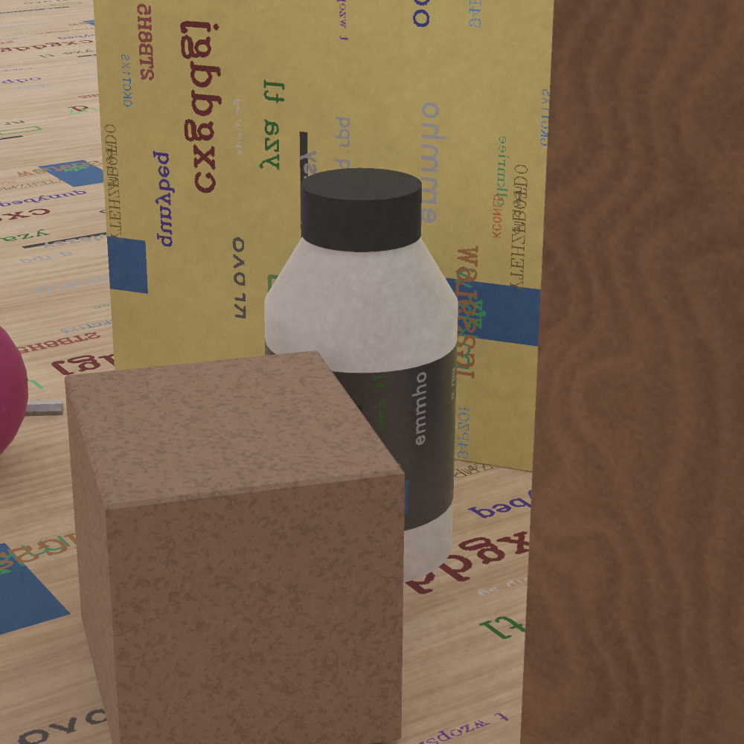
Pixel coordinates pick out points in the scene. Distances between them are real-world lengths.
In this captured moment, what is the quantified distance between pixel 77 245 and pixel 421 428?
31.8 cm

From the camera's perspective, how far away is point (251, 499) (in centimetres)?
32.6

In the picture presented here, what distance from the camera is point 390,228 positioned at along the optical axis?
39.7 cm

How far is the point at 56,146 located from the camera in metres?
0.843

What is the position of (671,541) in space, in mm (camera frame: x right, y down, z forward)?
(46, 26, 254)

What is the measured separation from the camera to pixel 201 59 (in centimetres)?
47.5

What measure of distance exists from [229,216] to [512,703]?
185mm

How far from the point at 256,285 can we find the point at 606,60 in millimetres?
271

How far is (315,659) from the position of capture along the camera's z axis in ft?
1.129

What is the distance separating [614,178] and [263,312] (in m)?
0.268

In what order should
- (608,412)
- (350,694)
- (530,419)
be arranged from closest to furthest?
(608,412)
(350,694)
(530,419)

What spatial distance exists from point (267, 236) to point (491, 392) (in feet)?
0.266

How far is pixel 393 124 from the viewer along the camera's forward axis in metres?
0.461

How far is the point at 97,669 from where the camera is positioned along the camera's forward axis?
37.3 cm

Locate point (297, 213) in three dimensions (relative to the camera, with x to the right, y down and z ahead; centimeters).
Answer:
(-2.2, -4.7, 48.1)

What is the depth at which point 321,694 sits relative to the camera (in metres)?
0.348

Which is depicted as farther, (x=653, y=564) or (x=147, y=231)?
(x=147, y=231)

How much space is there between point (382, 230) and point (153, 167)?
0.400ft

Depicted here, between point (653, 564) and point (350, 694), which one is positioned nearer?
point (653, 564)

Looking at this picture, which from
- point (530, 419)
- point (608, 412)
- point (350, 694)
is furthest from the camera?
point (530, 419)

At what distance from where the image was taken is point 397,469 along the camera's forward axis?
334mm

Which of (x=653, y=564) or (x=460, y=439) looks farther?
(x=460, y=439)

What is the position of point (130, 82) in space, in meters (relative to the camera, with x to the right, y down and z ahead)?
(-0.072, -0.086, 0.486)
